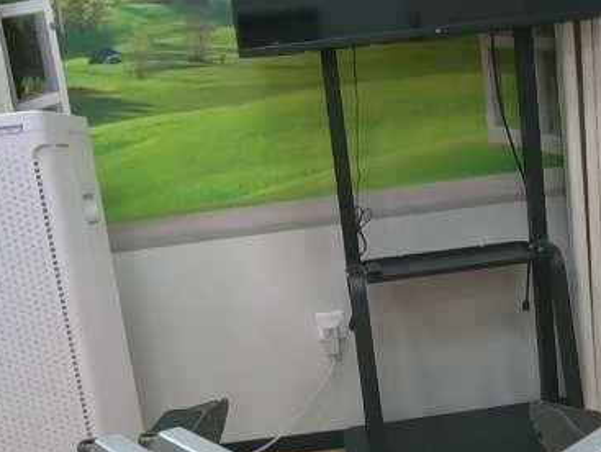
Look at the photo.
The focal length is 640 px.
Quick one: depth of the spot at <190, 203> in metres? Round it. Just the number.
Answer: 1.9
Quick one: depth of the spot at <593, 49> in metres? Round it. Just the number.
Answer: 1.6
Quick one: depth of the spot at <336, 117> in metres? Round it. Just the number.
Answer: 1.7
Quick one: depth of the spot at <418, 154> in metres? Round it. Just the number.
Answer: 1.8
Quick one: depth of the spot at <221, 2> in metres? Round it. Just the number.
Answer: 1.8
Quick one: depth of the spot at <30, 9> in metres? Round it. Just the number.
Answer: 1.9
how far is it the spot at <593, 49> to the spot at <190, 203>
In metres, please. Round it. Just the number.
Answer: 1.2
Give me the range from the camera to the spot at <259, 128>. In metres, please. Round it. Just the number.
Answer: 1.9
